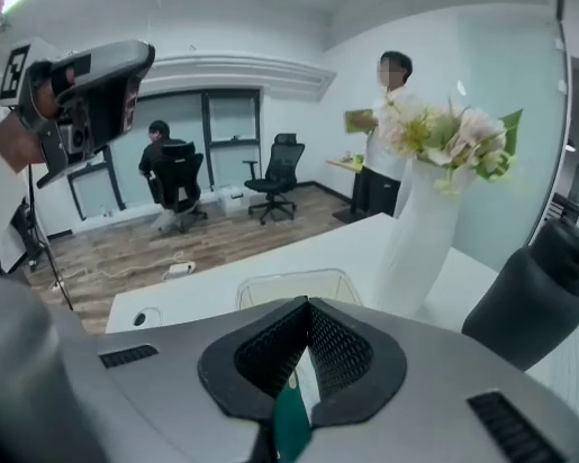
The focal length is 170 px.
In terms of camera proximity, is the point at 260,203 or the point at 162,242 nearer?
the point at 162,242

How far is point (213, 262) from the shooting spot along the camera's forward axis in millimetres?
1600

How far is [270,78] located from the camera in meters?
2.120

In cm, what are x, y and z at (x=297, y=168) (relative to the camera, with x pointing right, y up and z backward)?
(14.4, 127.9, -326.3)

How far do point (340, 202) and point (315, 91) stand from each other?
2.172 m

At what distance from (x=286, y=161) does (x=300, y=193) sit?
0.884 m

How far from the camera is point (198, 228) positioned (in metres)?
2.088

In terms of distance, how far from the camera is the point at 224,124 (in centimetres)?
252.9

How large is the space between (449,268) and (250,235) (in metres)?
1.867

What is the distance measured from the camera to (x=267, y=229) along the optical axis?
6.823 feet

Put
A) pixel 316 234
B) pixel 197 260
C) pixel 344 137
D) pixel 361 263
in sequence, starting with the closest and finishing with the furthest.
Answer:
pixel 361 263 → pixel 197 260 → pixel 316 234 → pixel 344 137

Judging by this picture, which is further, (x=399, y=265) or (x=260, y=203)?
(x=260, y=203)

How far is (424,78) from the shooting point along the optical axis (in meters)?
0.954

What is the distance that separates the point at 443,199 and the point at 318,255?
0.328 meters

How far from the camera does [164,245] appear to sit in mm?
1780

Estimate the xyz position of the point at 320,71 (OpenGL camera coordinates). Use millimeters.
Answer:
(434, 2533, -1982)

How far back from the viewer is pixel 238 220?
2265mm
